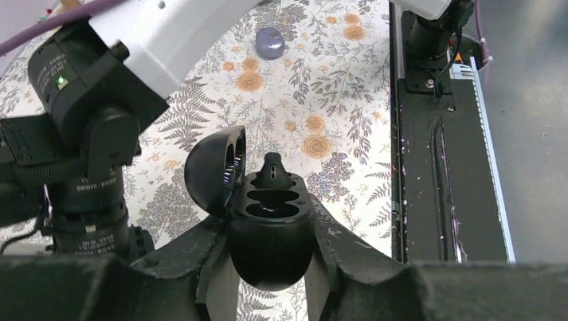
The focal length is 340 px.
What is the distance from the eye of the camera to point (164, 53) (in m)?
0.224

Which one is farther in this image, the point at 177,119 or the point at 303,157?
the point at 177,119

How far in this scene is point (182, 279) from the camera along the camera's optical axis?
0.179 feet

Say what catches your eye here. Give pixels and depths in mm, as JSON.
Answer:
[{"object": "open black charging case", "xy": [268, 229], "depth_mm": 87}]

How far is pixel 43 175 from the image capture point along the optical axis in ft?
0.751

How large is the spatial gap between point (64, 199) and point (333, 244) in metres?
0.246

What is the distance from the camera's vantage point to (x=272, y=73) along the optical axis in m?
0.593

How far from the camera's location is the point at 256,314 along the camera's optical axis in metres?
0.401

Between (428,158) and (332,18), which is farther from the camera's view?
(332,18)

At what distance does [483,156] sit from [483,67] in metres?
0.181

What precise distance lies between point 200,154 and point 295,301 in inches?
13.96

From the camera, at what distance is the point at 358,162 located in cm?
49.8

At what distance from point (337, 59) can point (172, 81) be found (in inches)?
16.63

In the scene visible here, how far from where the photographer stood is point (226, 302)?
99 mm

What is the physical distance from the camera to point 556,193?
0.459 m

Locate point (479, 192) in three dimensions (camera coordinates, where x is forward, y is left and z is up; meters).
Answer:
(0.462, -0.263, -0.043)

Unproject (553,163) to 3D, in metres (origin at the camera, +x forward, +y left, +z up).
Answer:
(0.480, -0.376, -0.004)

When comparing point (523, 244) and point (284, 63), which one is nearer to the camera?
point (523, 244)
